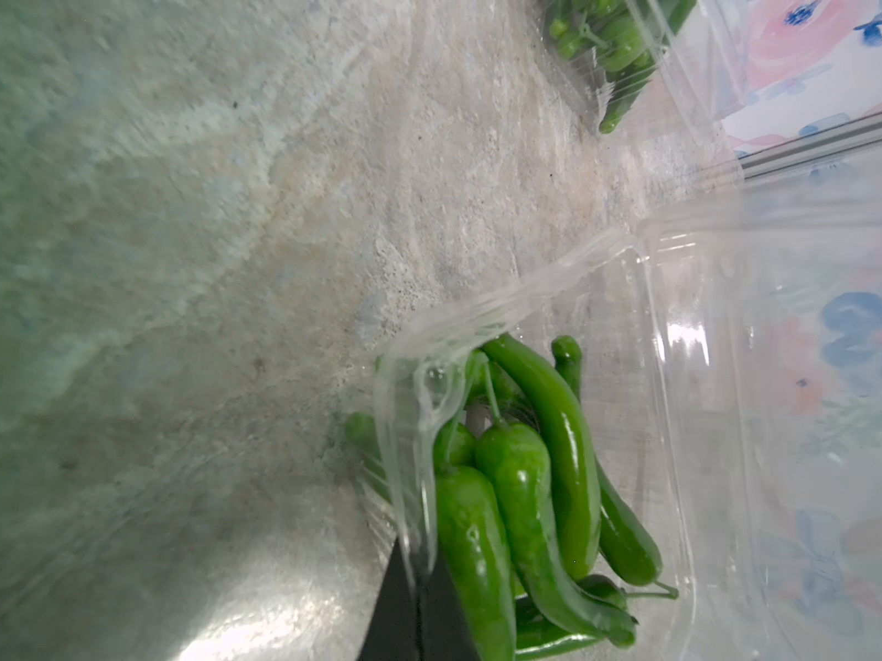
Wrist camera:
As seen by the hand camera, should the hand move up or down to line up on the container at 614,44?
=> up
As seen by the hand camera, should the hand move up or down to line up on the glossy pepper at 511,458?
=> up
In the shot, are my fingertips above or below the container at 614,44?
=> below
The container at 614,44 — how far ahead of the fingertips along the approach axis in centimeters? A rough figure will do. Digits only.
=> 18
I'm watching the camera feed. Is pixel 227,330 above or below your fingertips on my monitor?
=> above
